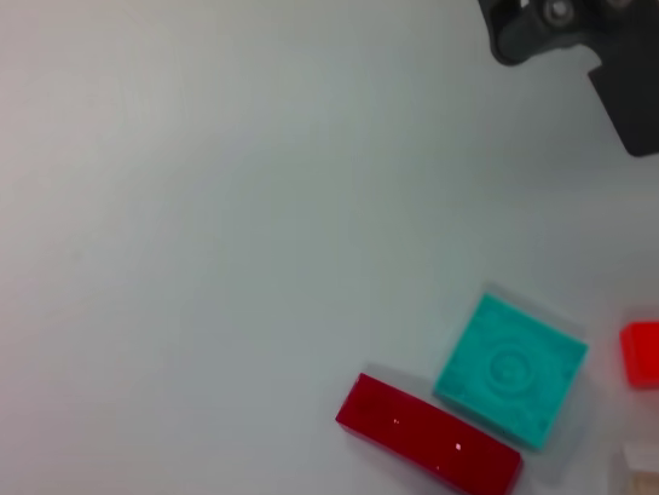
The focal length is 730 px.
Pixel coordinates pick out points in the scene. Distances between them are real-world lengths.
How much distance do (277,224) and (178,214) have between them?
1.23 inches

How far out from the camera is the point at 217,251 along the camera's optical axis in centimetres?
22.5

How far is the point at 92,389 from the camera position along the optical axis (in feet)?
0.690

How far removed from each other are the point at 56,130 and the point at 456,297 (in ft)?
0.460

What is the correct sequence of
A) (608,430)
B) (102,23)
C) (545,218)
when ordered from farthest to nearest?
(102,23)
(545,218)
(608,430)

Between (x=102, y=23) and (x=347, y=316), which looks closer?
(x=347, y=316)

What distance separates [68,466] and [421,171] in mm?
134

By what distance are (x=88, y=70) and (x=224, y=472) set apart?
14.2cm

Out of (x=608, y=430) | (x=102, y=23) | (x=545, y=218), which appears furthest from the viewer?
(x=102, y=23)

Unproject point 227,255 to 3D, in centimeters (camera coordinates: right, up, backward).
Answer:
(-3.1, -0.3, -22.4)

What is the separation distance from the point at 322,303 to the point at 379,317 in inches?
0.69

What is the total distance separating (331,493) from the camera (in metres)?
0.195

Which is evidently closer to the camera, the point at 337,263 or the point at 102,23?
the point at 337,263

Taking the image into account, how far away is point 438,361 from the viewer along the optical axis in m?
0.207

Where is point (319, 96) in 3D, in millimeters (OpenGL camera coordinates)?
(-3, 50, -245)

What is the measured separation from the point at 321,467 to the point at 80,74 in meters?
0.153

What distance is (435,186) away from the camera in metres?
0.229

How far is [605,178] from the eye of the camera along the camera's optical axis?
226mm

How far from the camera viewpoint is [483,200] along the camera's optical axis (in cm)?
22.6

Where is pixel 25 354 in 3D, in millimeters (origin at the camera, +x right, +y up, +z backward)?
(-87, -31, -216)

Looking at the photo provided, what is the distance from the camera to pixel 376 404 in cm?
19.5

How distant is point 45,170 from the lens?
0.239 m

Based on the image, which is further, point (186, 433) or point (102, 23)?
point (102, 23)
